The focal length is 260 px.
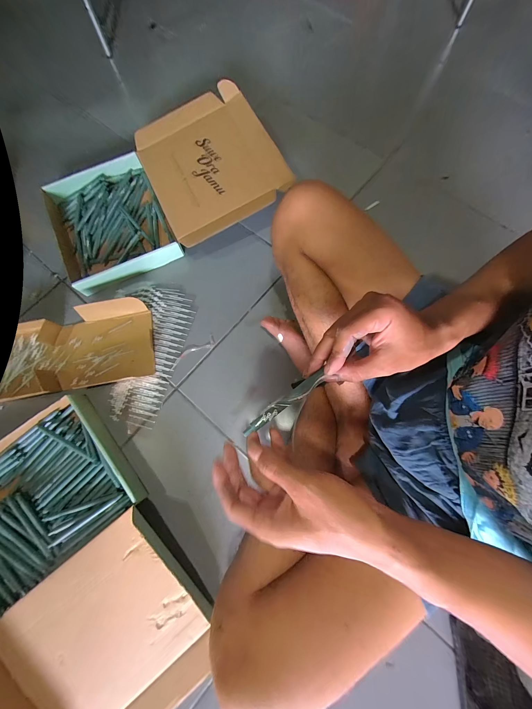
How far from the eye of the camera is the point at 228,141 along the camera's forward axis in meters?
0.58

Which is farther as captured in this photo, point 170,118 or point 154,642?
point 170,118

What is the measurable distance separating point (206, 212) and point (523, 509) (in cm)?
70.5

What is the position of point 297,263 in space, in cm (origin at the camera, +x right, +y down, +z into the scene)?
(4.8, -14.0, 39.3)

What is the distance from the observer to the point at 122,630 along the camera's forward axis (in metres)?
0.44

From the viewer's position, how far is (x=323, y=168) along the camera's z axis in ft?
3.29

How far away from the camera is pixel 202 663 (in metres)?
0.43

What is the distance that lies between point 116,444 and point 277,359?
0.38m

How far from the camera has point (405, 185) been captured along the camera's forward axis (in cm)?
72.8

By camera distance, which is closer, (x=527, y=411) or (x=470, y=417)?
(x=527, y=411)

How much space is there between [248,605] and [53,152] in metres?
1.19

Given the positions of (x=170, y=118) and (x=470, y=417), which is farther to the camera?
(x=170, y=118)

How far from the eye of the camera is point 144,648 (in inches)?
17.09

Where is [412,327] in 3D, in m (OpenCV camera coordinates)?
(0.134, -0.024, 0.235)

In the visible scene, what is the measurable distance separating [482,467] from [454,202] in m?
0.80

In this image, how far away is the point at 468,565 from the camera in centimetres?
21.5

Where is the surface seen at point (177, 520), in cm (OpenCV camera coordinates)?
(-16.9, 31.8, 49.4)

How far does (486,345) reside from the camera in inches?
13.24

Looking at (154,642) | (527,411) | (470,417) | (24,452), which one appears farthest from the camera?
(24,452)

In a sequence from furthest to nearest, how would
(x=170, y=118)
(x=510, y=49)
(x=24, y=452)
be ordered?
1. (x=510, y=49)
2. (x=170, y=118)
3. (x=24, y=452)

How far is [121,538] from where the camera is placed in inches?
17.83

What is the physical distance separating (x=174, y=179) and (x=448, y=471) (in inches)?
30.10

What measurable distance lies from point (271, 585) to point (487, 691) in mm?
423
